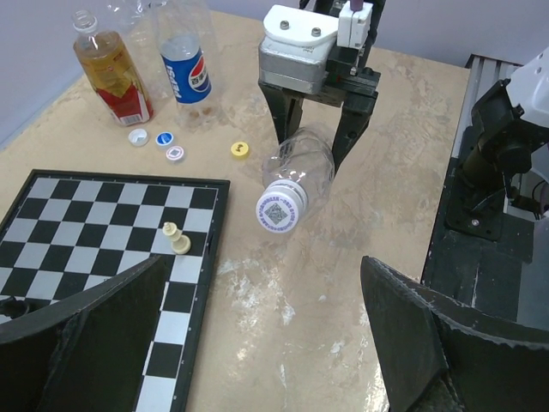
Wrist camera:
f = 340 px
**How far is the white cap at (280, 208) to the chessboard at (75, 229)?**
Close to 379mm.

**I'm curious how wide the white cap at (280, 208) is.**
roughly 28mm

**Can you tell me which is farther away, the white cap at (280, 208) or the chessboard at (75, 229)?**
I'd go with the chessboard.

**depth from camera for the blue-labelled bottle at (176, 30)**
I'd say 433mm.

